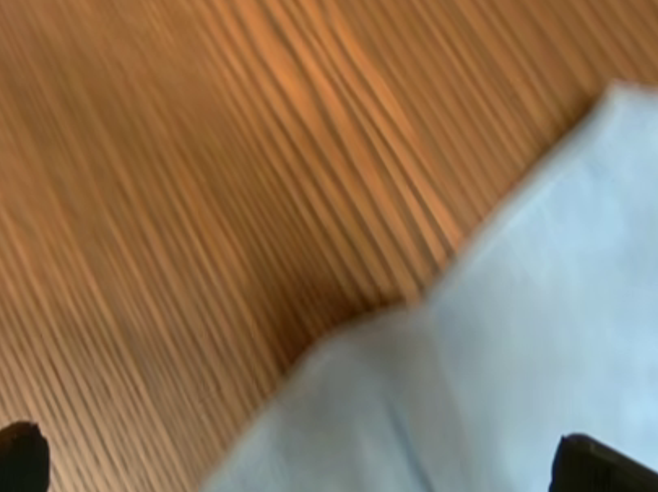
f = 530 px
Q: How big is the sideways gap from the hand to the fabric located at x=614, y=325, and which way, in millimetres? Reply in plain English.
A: Measured left/right from the fingertips, the fabric located at x=614, y=325 sits 99 millimetres right.
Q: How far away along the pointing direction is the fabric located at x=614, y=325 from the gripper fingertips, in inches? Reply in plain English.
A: In the pointing direction, the distance still to close between the jaws and the fabric located at x=614, y=325 is 2.8 inches.
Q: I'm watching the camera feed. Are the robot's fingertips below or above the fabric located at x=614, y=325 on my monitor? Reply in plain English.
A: The robot's fingertips appear below the fabric located at x=614, y=325 in the 2D image.
